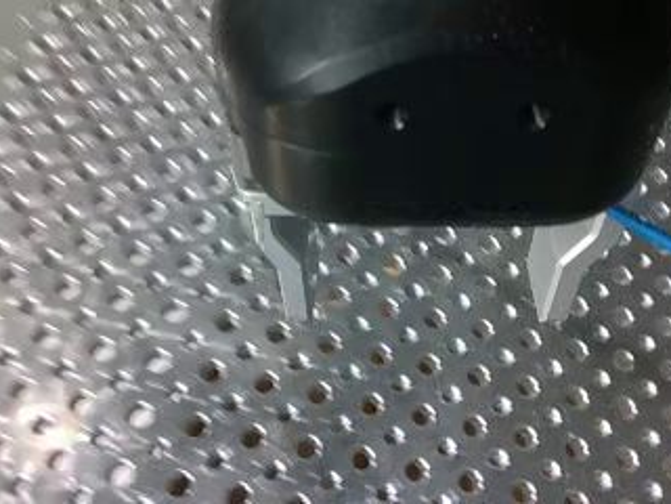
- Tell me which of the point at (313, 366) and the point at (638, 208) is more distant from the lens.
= point at (638, 208)
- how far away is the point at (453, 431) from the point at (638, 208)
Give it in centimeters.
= 14.4
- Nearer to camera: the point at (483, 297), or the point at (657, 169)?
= point at (483, 297)
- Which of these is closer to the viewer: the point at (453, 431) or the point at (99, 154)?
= point at (453, 431)
